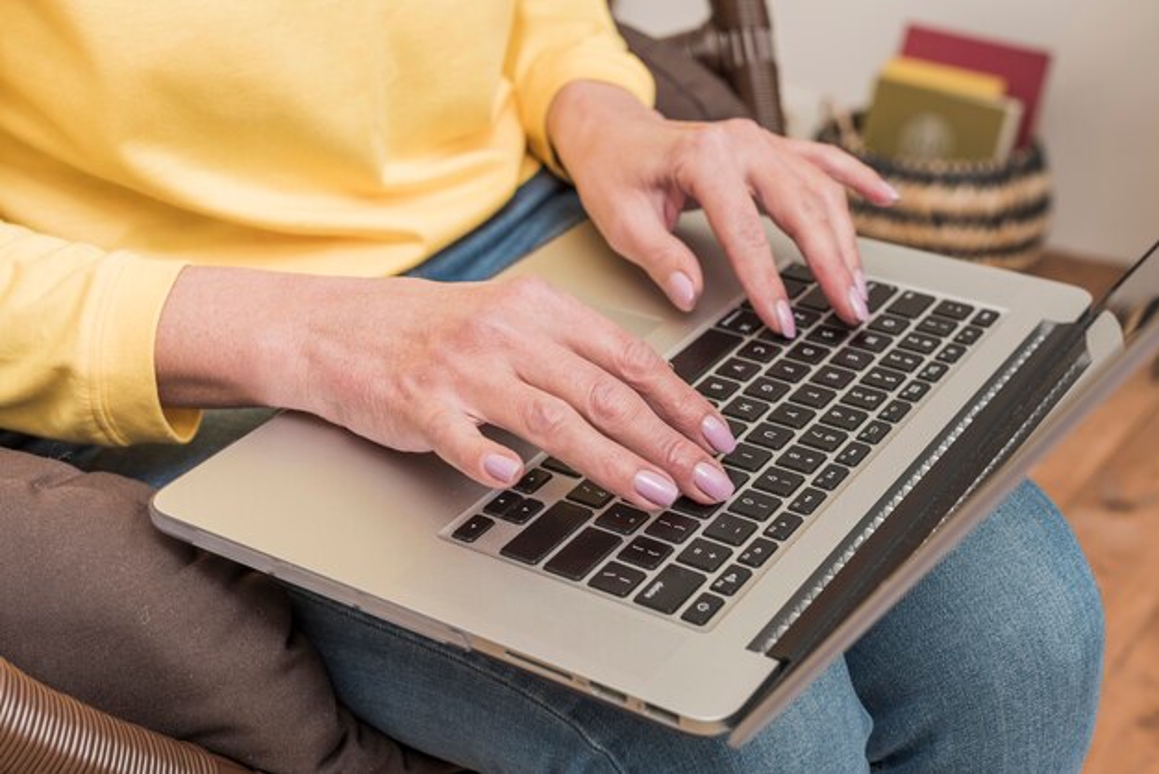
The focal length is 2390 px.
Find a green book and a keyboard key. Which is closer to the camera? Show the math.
Green book: pixel (939, 123), depth: about 190.1 cm
Keyboard key: pixel (547, 532), depth: about 96.7 cm
Comparison: 96.7 < 190.1
Closer: keyboard key
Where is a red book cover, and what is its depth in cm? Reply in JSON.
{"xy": [989, 62], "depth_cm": 192.7}
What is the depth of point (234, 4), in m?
1.058
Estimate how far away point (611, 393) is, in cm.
98.0
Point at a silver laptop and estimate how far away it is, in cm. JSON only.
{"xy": [693, 569], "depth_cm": 94.9}
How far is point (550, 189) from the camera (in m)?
1.219
